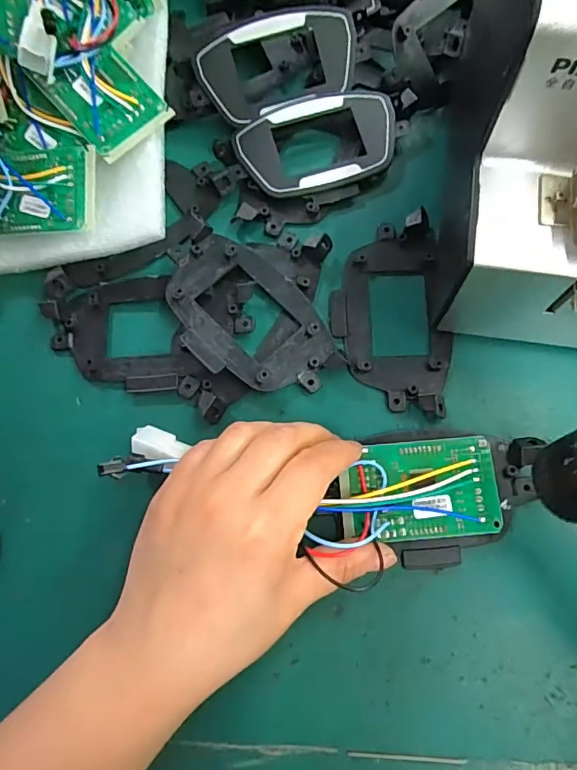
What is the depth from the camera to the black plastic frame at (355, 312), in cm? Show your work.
Edge pixels: (406, 219), (441, 419)
True size across the view: about 11.8 cm
Apparent size = sqrt((441 - 406)^2 + (419 - 219)^2) = 203 px
Focal length: about 490 px
Distance = focal length * true size / apparent size = 490 * 11.8 / 203 = 28.5 cm
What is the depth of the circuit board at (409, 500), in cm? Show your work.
Edge pixels: (318, 511), (499, 495)
True size across the view: about 9.3 cm
Apparent size = sqrt((499 - 318)^2 + (511 - 495)^2) = 182 px
Distance = focal length * true size / apparent size = 490 * 9.3 / 182 = 25.0 cm
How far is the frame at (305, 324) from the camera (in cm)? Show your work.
Edge pixels: (178, 266), (319, 384)
True size across the view: about 10.6 cm
Apparent size = sqrt((319 - 178)^2 + (384 - 266)^2) = 184 px
Distance = focal length * true size / apparent size = 490 * 10.6 / 184 = 28.2 cm
